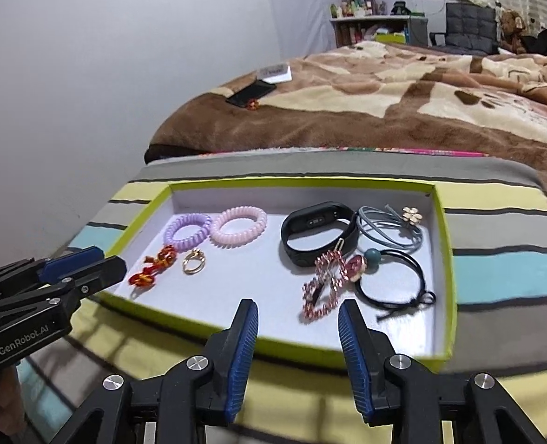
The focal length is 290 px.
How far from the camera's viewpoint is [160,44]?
1.257 metres

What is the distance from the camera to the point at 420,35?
173.0 cm

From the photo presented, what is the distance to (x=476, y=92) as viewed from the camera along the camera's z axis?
0.591 m

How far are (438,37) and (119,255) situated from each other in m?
2.599

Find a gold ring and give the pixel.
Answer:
(194, 262)

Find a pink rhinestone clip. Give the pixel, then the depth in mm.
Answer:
(325, 287), 196 mm

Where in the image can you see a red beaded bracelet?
(152, 271)

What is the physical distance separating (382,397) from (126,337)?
20.9 centimetres

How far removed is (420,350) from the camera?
0.466ft

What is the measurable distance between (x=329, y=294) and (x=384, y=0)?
110.77 inches

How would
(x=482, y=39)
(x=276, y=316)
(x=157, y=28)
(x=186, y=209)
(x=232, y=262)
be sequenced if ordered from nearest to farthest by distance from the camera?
1. (x=276, y=316)
2. (x=232, y=262)
3. (x=186, y=209)
4. (x=157, y=28)
5. (x=482, y=39)

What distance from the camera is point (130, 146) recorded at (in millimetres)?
1380

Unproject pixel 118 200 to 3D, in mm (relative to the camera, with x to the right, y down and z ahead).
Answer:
(-241, -36, 398)

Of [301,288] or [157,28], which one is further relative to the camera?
[157,28]

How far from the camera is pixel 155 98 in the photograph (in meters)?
1.378

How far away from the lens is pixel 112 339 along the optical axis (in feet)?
0.659

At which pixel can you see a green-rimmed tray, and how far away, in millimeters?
(448, 250), 156 millimeters

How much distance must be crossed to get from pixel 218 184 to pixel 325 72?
80.6 cm

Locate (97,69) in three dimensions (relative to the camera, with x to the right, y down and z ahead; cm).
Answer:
(-89.5, -76.7, 108.4)

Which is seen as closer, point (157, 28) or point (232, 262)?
point (232, 262)

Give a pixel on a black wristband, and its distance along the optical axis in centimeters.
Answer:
[318,234], 24.0 centimeters

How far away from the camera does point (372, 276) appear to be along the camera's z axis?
0.194 metres
